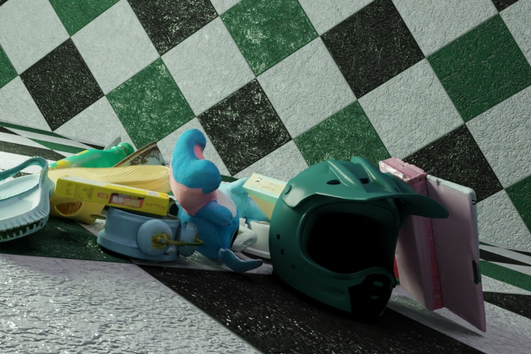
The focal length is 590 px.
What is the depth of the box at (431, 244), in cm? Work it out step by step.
Opposite edges: (380, 161), (485, 331)
Actual size across the view ≈ 28.5 cm
Apparent size = √((485 − 380)² + (331 − 161)²) = 200 px
Depth = focal length × actual size / apparent size = 590 × 28.5 / 200 = 84.1 cm
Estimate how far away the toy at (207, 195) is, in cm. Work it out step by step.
Opposite edges: (181, 133), (245, 272)
Actual size across the view ≈ 22.3 cm
Apparent size = √((245 − 181)² + (272 − 133)²) = 153 px
Depth = focal length × actual size / apparent size = 590 × 22.3 / 153 = 86.0 cm
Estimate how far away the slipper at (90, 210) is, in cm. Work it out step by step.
Opposite edges: (51, 197), (168, 192)
Actual size across the view ≈ 18.9 cm
Apparent size = √((168 − 51)² + (197 − 192)²) = 117 px
Depth = focal length × actual size / apparent size = 590 × 18.9 / 117 = 95.3 cm
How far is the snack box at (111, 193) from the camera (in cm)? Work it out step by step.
Opposite edges: (56, 184), (169, 205)
Actual size across the view ≈ 16.0 cm
Apparent size = √((169 − 56)² + (205 − 184)²) = 115 px
Depth = focal length × actual size / apparent size = 590 × 16.0 / 115 = 82.1 cm
